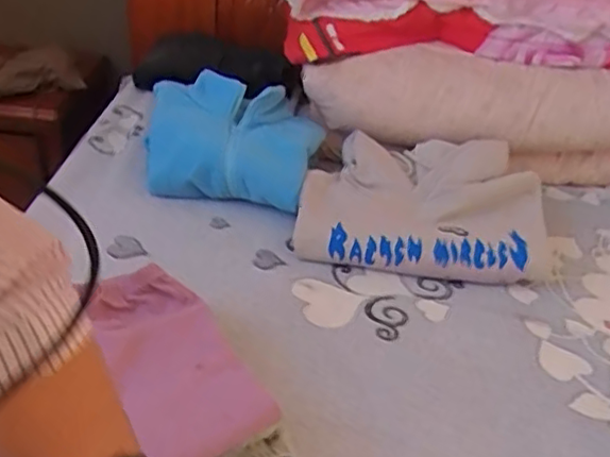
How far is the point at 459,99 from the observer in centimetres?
107.9

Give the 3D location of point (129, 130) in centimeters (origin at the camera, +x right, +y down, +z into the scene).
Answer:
(-32.8, -18.3, 121.8)

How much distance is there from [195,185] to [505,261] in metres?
0.483

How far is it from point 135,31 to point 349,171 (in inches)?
27.82

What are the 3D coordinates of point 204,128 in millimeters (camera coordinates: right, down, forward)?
(-162, -162, 1052)

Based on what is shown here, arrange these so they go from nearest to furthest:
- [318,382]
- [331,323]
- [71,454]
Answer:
1. [71,454]
2. [318,382]
3. [331,323]

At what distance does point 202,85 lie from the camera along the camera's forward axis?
3.561 feet

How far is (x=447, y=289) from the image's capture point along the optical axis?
0.911m

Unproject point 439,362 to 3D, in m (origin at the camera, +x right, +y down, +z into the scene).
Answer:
(0.164, 0.164, 0.799)

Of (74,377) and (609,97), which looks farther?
(609,97)

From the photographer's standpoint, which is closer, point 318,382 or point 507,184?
point 318,382

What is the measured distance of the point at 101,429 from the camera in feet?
1.123

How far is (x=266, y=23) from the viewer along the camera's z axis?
1465mm

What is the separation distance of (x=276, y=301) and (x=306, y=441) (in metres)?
0.234

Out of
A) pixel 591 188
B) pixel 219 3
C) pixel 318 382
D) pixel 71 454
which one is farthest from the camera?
pixel 219 3

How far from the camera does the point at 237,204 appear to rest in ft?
3.327

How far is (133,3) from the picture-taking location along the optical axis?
1.510m

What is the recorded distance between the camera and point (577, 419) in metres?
0.740

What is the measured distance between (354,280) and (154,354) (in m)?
0.328

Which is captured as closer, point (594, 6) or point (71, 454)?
point (71, 454)

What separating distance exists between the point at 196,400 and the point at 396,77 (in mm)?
653

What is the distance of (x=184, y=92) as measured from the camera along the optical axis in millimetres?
1086

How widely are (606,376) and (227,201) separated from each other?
579 mm
